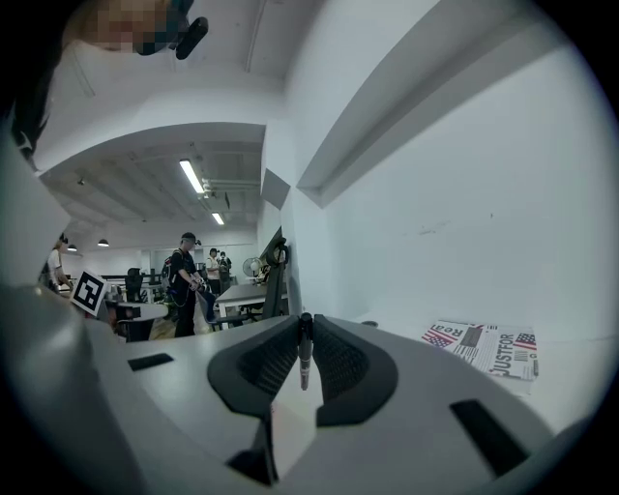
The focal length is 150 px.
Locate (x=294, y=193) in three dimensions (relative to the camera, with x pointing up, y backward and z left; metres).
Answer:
(0.318, -0.871, 0.094)

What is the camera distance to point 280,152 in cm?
88.0

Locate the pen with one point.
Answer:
[304,349]

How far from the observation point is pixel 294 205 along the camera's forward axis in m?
0.86

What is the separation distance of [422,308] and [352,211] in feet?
1.55

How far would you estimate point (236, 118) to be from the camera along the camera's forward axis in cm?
89.7

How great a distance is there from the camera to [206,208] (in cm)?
371.8

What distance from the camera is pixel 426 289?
13.96 inches

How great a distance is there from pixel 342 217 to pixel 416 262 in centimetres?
41.5

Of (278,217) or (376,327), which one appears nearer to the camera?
(376,327)

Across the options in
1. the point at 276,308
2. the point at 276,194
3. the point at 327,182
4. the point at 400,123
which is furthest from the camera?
the point at 276,194

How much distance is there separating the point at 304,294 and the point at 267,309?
0.802 ft

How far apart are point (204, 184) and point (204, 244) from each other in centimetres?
284.9

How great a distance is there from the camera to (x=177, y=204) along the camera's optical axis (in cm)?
384.5

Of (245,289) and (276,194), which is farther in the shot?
(245,289)

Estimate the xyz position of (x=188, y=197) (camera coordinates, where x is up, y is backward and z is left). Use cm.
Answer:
(149.2, -368.8, 380.9)

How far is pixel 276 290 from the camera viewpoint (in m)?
0.68

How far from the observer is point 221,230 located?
190.44 inches
